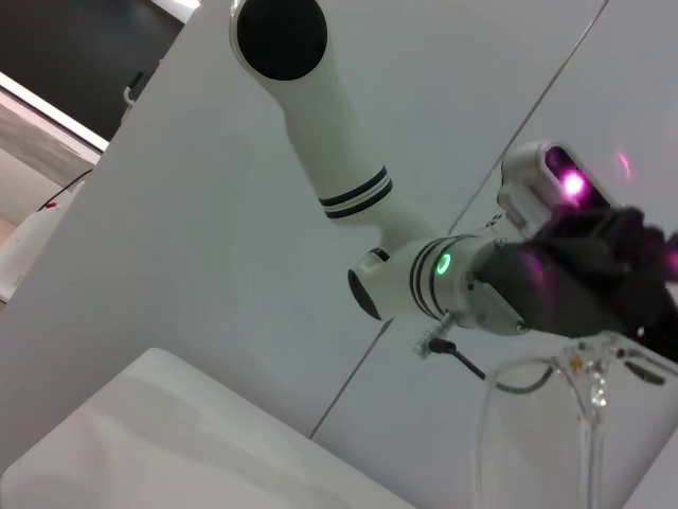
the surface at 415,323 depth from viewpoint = 75.5cm.
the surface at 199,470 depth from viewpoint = 51.0cm.
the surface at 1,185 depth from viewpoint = 392.7cm.
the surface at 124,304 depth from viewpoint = 74.2cm.
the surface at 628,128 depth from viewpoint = 72.4cm.
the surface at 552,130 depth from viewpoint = 72.3cm.
